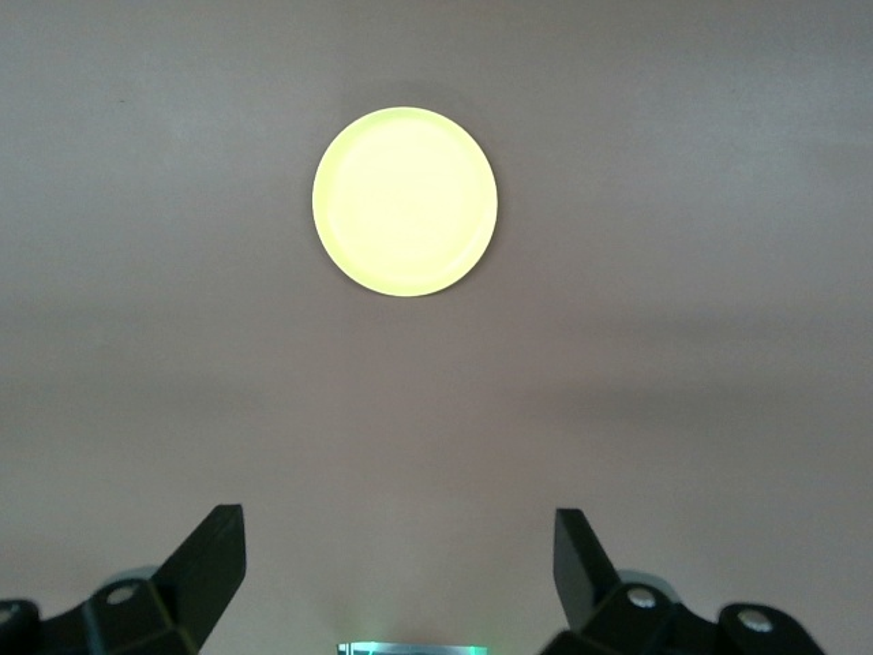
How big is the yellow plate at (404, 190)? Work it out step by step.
Actual size: about 18.6 cm
Edges: (404, 107), (404, 295)
Size in the image = 295 - 107 = 188 px
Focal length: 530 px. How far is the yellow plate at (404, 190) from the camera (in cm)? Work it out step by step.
Depth = focal length * actual size / size in the image = 530 * 18.6 / 188 = 52.4 cm
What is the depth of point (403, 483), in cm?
62.4
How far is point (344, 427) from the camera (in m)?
0.608
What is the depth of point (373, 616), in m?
0.671
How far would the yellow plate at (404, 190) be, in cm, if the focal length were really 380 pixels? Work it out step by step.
Depth = focal length * actual size / size in the image = 380 * 18.6 / 188 = 37.6 cm
